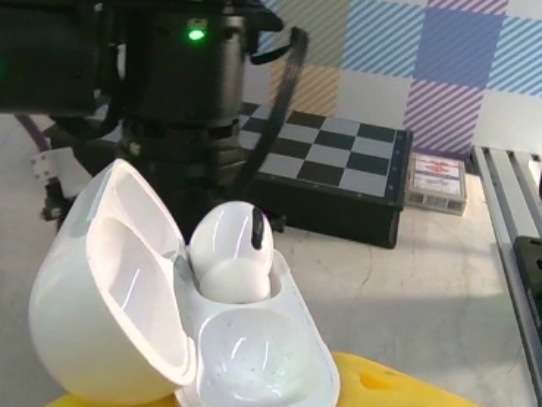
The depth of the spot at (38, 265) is 45 centimeters.
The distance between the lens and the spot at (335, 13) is 68 centimeters.
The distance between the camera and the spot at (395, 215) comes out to 51 centimeters.
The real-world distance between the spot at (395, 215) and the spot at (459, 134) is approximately 27 centimeters.
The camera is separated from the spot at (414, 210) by 58 centimeters.
